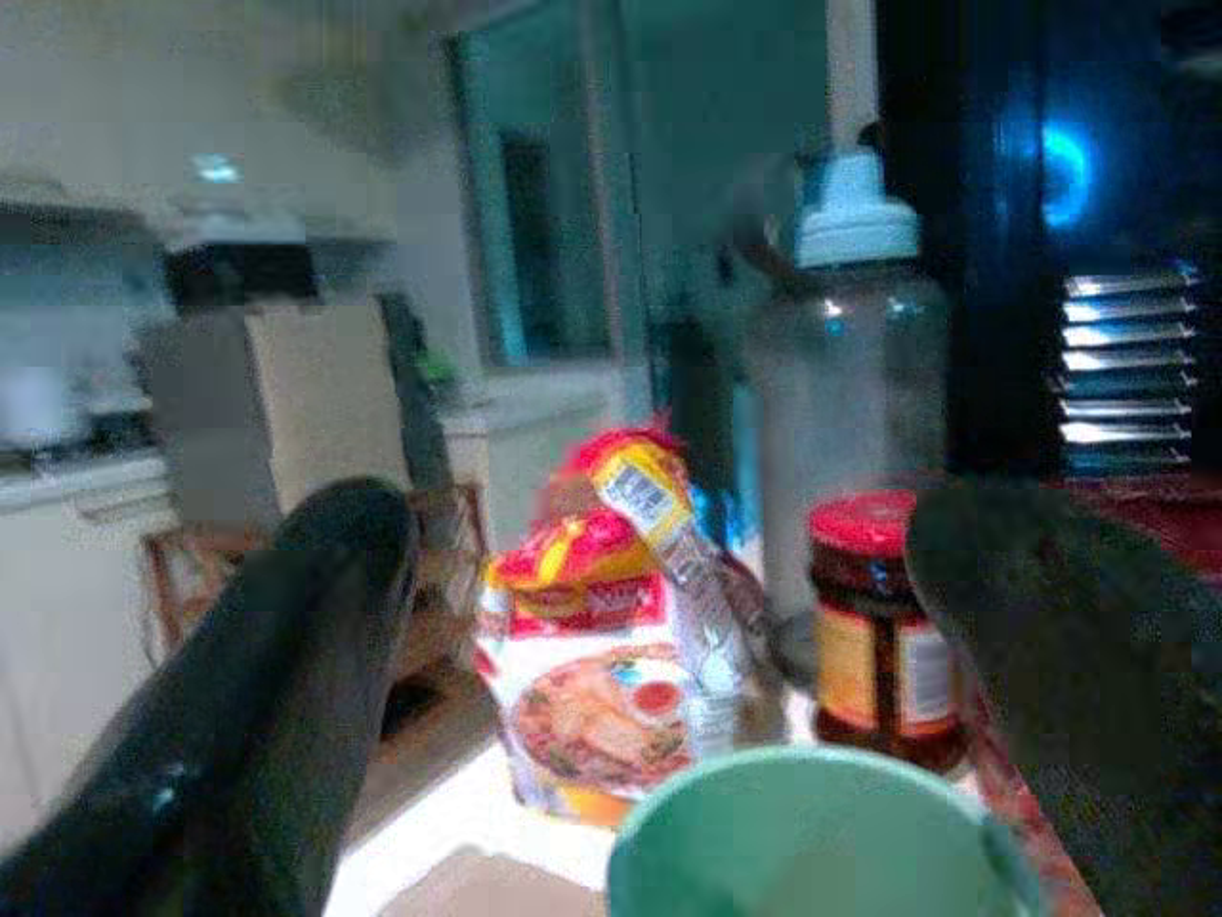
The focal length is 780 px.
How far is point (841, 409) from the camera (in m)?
0.342
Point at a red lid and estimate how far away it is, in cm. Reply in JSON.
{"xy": [865, 520], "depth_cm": 30.1}
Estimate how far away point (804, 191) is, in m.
0.339
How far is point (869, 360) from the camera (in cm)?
33.5
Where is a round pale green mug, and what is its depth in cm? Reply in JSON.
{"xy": [814, 843], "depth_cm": 18.9}
